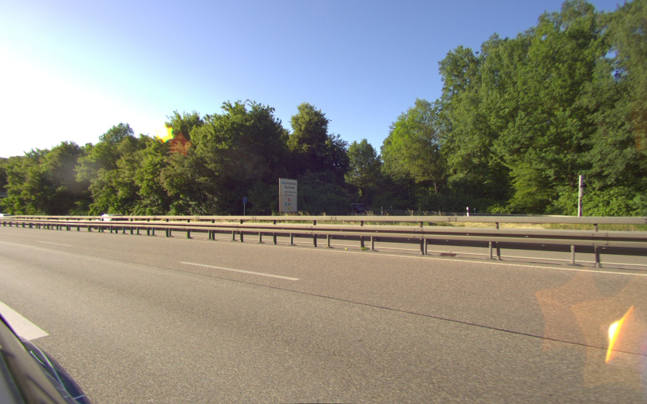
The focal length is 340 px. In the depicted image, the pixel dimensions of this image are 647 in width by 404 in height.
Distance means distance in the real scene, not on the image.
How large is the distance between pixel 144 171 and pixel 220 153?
18430 millimetres

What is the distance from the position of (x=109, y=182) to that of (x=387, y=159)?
158 feet

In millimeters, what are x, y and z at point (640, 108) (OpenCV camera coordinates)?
(21725, -6039, 22683)

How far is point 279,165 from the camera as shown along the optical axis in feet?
135

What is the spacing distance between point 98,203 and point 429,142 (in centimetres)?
5647

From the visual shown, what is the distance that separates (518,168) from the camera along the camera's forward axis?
35.7m

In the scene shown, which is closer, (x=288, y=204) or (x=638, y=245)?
(x=638, y=245)

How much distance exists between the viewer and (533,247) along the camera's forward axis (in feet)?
32.0

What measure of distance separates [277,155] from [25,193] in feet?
193

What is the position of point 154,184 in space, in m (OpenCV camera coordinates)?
(-23.21, -2.20, 47.60)

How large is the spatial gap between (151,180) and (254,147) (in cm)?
1783

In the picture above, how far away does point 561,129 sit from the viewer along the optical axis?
32.0m

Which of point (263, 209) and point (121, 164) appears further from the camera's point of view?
point (121, 164)

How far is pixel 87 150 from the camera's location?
72.3 metres

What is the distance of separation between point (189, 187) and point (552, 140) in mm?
39255

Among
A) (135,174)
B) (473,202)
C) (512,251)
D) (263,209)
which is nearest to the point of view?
(512,251)

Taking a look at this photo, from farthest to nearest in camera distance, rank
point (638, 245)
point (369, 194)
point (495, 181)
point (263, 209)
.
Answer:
1. point (369, 194)
2. point (495, 181)
3. point (263, 209)
4. point (638, 245)

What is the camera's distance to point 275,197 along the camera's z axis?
3546 centimetres

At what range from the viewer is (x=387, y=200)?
58.5 meters

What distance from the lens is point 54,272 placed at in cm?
842

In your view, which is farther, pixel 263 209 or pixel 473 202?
pixel 473 202

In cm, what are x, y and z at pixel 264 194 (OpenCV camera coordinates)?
(-594, -65, 3655)

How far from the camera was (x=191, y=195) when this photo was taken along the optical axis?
42.5 metres
